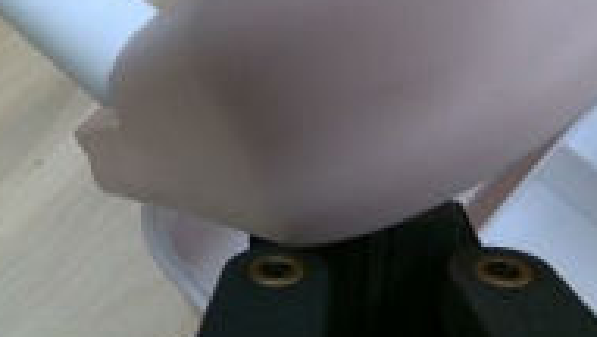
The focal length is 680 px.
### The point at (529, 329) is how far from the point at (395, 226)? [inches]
The distance is about 0.9 in.

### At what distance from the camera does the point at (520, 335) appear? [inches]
Approximately 2.5 in.

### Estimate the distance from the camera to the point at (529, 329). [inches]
Estimated at 2.6 in.

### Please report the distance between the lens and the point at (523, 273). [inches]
Roughly 3.0 in.

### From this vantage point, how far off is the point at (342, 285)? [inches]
I'd say 3.3 in.

